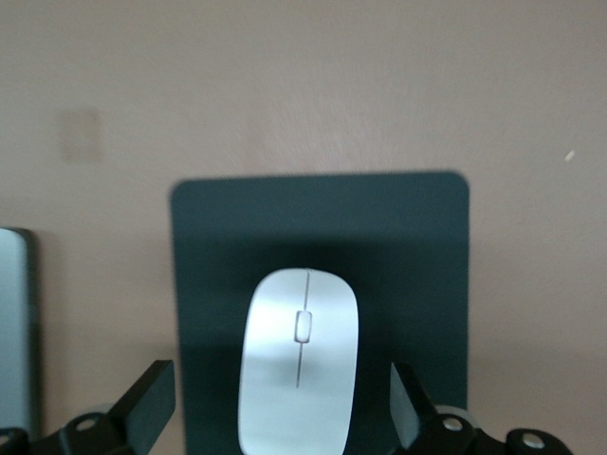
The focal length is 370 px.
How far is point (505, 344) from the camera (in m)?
0.207
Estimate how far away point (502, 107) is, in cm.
19.7
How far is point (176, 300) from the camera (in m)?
0.208
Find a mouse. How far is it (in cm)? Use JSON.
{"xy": [300, 346], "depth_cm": 18.1}
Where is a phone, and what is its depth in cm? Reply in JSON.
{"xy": [20, 329], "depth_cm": 20.0}
